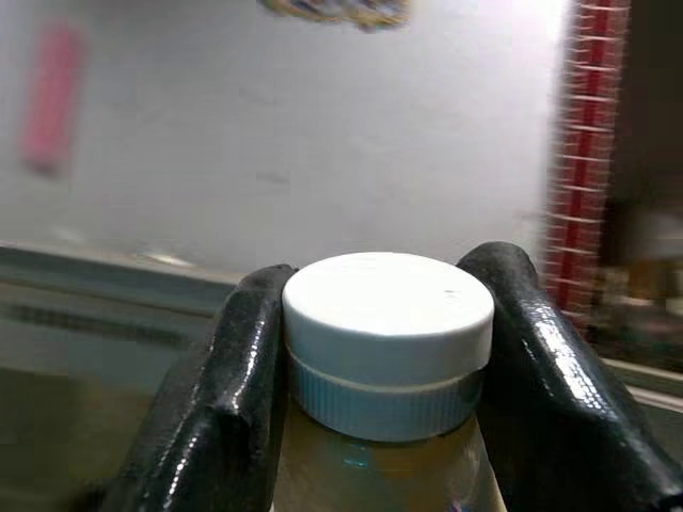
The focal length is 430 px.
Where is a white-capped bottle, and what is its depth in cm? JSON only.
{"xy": [387, 330], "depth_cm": 6.1}
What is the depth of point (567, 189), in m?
0.81
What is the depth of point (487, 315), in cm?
6.6
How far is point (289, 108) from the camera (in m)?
0.84
